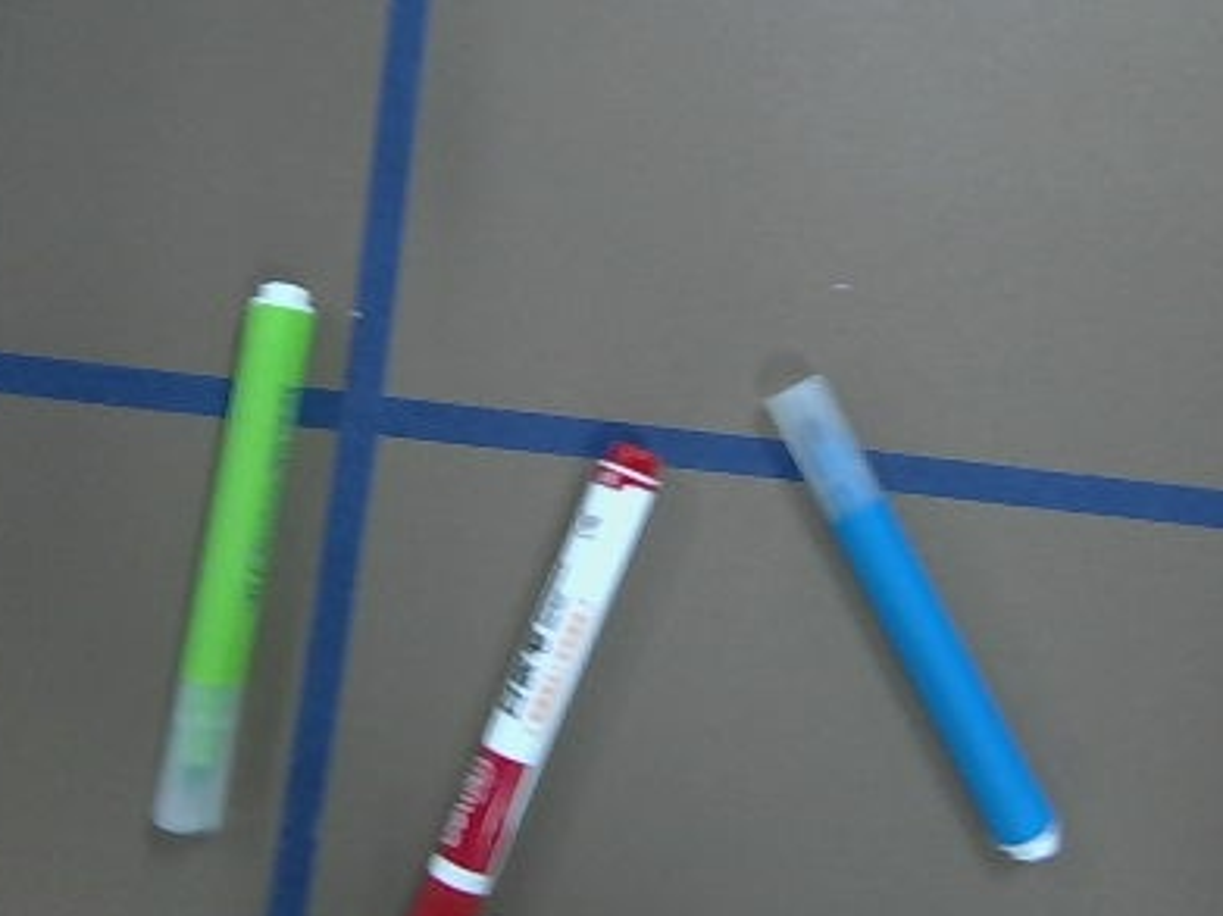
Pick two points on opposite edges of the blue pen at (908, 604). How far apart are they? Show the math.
True span ≈ 13.3 cm
Edges: (793, 385), (1041, 859)
Apparent span = sqrt((1041 - 793)^2 + (859 - 385)^2) = 535 px
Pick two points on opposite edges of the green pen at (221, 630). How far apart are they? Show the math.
True span ≈ 13.5 cm
Edges: (184, 832), (286, 282)
Apparent span = sqrt((286 - 184)^2 + (832 - 282)^2) = 559 px
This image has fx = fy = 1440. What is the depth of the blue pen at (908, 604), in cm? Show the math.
Distance from the camera = focal length * true span / apparent span = 1440 * 13.3 / 535 = 35.8 cm
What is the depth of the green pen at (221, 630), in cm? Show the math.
Distance from the camera = focal length * true span / apparent span = 1440 * 13.5 / 559 = 34.8 cm
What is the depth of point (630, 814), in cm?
36.3
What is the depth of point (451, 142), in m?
0.373
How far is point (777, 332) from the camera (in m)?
0.375
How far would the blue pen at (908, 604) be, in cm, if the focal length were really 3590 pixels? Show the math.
Distance from the camera = focal length * true span / apparent span = 3590 * 13.3 / 535 = 89.2 cm
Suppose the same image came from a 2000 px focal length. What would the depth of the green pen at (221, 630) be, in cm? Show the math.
Distance from the camera = focal length * true span / apparent span = 2000 * 13.5 / 559 = 48.3 cm
